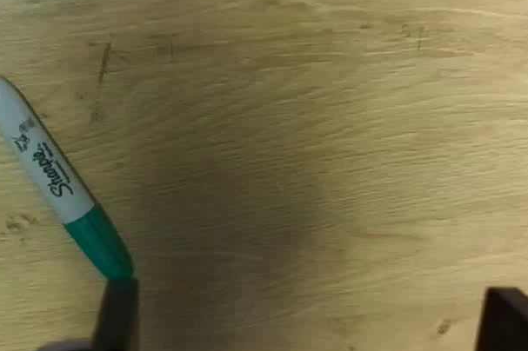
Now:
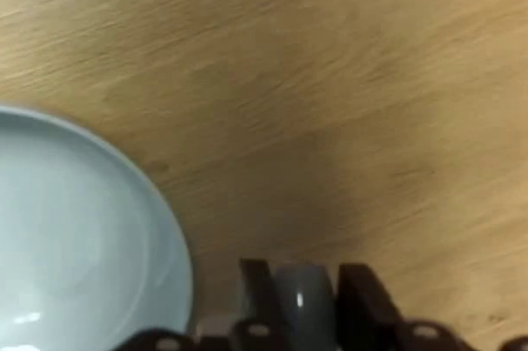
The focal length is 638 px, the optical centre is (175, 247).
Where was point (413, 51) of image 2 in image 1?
[12, 328]
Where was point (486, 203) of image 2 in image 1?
out of view
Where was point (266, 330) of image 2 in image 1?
on the gripper
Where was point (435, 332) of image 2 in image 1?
on the gripper
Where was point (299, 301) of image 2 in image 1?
moved
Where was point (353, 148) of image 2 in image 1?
out of view
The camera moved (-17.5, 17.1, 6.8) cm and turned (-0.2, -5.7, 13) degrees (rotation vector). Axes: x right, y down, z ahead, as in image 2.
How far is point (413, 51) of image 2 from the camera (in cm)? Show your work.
Match in image 1: (12, 328)
Lens distortion: small
With the camera's turn undone = (12, 328) rotated by (0.2, 5.7, -13) degrees = (99, 351)
Shift in x = 99 - 413 = -314 px
Pixels from centre = 99 - 175 = -76 px
Depth = (focal length * move right - pixels from centre * move ahead) / shift = (638 * (-17.5) - (-76) * 6.8) / (-314) = (-11165 - (-516.8)) / (-314) = -10648.2 / (-314) = 33.9 cm
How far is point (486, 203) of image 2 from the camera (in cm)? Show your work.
Match in image 1: out of view, so can't triangulate
Depth by eye ≈ 38.6 cm
